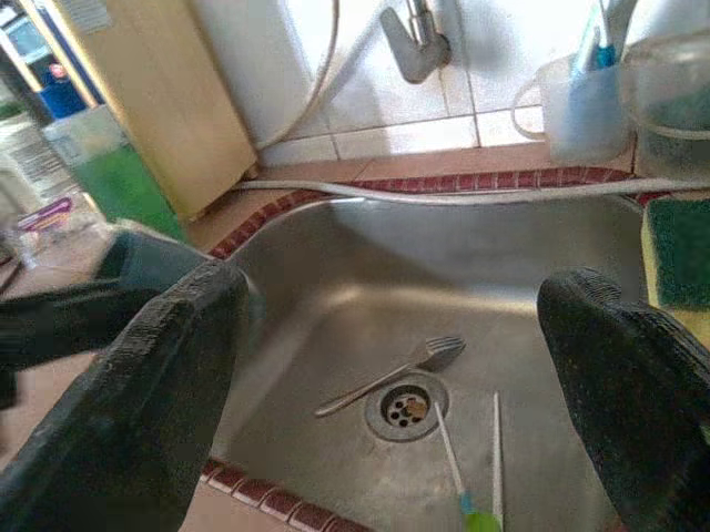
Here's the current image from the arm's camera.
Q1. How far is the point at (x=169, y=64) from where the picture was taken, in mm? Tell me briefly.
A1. The camera sees the point at (x=169, y=64) at a depth of 498 millimeters.

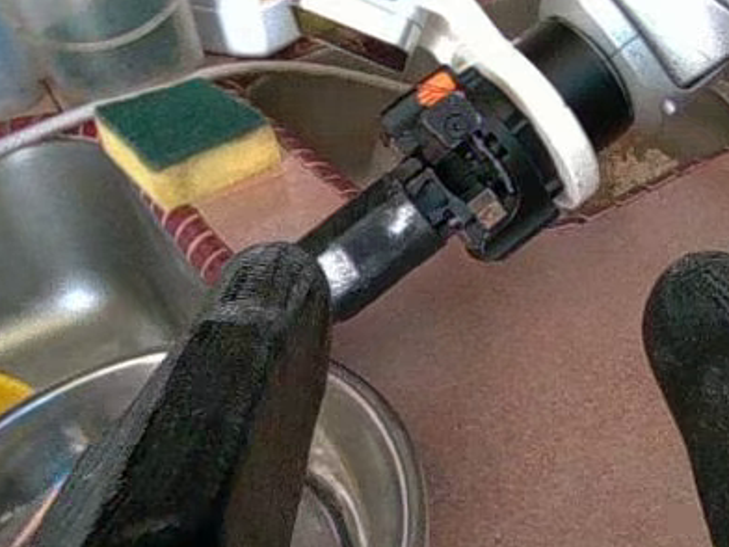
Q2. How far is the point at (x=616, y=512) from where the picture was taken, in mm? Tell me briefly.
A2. The camera sees the point at (x=616, y=512) at a depth of 207 millimeters.

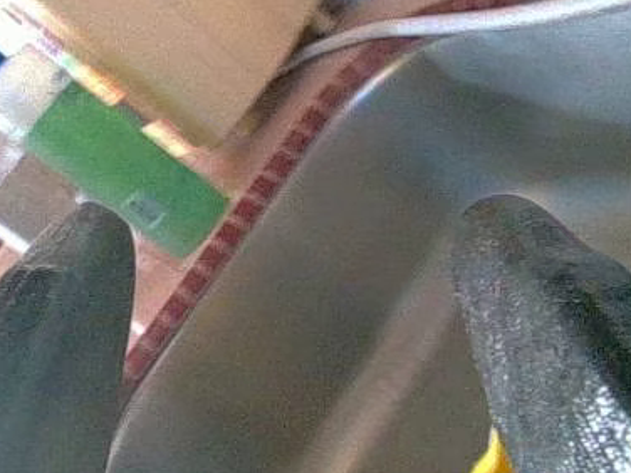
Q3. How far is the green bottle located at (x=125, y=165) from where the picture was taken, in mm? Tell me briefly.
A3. The camera sees the green bottle located at (x=125, y=165) at a depth of 430 millimeters.

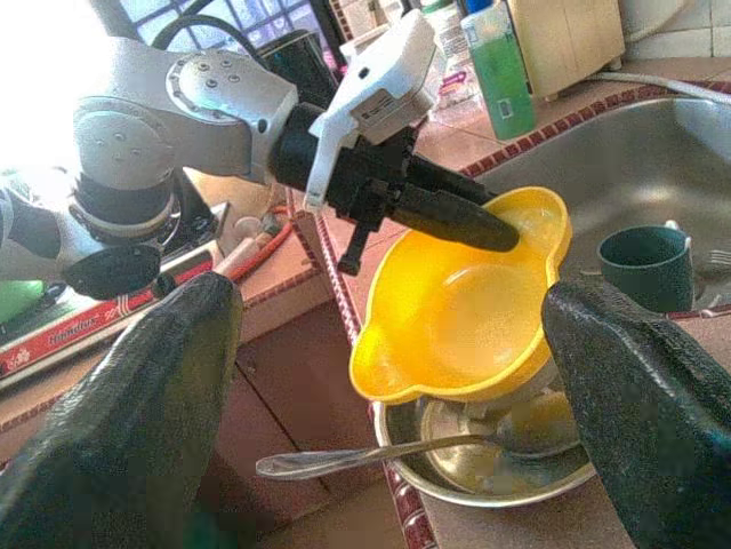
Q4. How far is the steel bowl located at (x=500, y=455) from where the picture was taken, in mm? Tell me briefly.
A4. The camera sees the steel bowl located at (x=500, y=455) at a depth of 256 millimeters.

